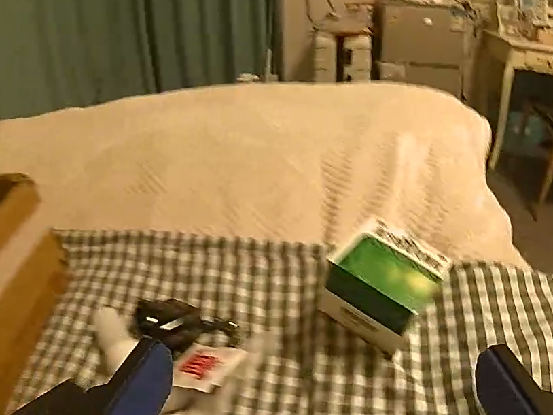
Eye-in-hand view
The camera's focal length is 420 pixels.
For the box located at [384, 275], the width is 8.8cm.
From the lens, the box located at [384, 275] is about 34.7cm away.
